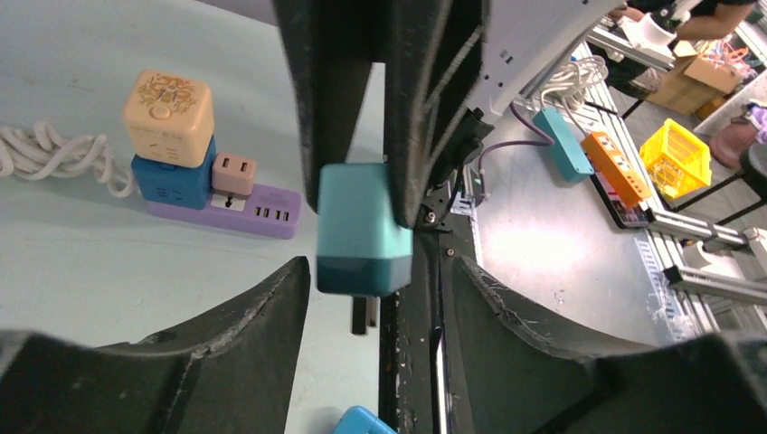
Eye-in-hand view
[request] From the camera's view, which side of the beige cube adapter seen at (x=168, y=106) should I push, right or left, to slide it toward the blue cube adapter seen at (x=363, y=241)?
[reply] left
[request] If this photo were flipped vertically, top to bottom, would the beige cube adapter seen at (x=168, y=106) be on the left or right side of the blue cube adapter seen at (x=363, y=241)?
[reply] left
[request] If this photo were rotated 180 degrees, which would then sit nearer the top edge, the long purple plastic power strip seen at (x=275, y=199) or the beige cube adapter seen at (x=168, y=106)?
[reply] the long purple plastic power strip
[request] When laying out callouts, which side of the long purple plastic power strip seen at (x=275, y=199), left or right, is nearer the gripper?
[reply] right
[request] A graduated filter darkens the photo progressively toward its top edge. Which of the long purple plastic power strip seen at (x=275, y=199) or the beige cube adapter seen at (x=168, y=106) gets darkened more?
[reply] the beige cube adapter
